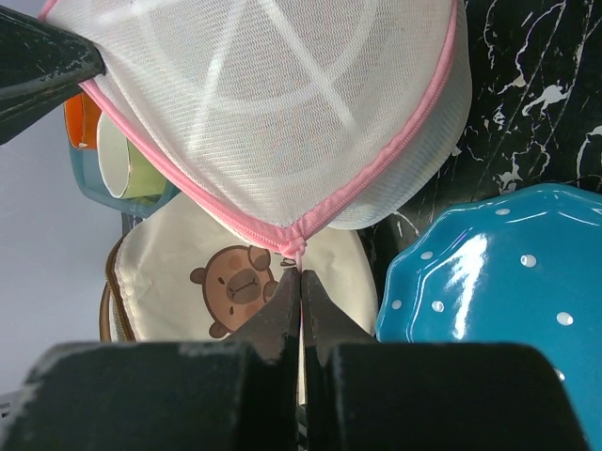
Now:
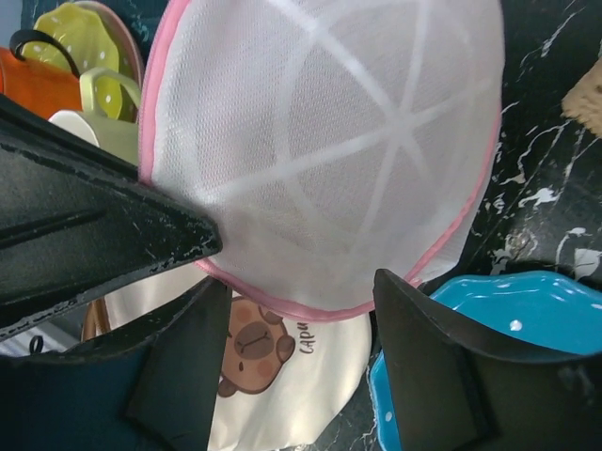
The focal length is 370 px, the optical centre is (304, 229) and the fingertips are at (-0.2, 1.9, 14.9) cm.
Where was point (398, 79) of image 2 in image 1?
out of view
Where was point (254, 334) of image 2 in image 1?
[244, 280]
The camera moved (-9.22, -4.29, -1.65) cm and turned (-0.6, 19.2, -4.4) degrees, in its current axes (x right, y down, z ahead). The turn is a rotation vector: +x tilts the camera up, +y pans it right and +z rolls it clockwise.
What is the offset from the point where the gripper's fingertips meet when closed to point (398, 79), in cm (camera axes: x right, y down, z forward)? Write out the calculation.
In image 1: out of view, so can't triangulate
Depth ≈ 13.0 cm
Right of the camera = (x − centre x) × depth / focal length = (398 − 304) × 13.0 / 370 = 3.3 cm
Down from the camera = (y − centre y) × depth / focal length = (79 − 229) × 13.0 / 370 = -5.3 cm
From the fingertips = (right, down, depth) − fingertips = (3.3, -5.3, 13.0) − (-0.2, 1.9, 14.9) = (3.5, -7.2, -1.9) cm
If I closed now, would that point be between the fingertips? no
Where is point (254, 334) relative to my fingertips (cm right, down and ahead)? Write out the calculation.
In image 1: (244, 280)
Lens distortion: small
Corrected for the turn = (244, 280) rotated by (0.6, -19.2, 4.4) degrees = (100, 272)
Shift in x = 100 − 254 = -154 px
Pixels from centre = 100 − 304 = -204 px
Depth = (focal length × move right − pixels from centre × move ahead) / shift = (370 × (-9.22) − (-204) × (-1.65)) / (-154) = (-3411.4 − 336.6) / (-154) = -3748 / (-154) = 24.3 cm
Right of the camera = (x − centre x) × depth / focal length = (254 − 304) × 24.3 / 370 = -3.3 cm
Down from the camera = (y − centre y) × depth / focal length = (334 − 229) × 24.3 / 370 = 6.9 cm
From the fingertips = (right, down, depth) − fingertips = (-3.3, 6.9, 24.3) − (-0.2, 1.9, 14.9) = (-3.1, 5.0, 9.4) cm
If I closed now, would that point be between the fingertips? no
